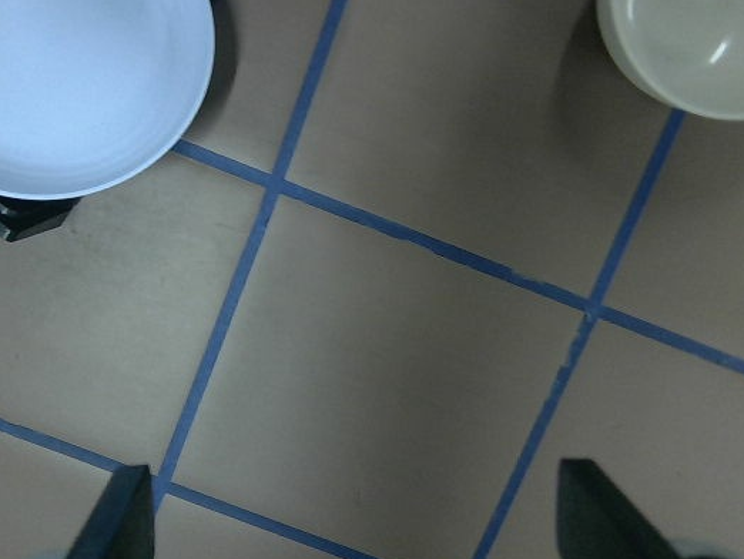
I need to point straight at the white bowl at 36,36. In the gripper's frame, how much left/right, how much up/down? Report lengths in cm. It's 18.3 cm to the left and 15.7 cm up in the gripper's frame.
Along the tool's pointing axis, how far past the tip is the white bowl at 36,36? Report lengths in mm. Around 281 mm to go.
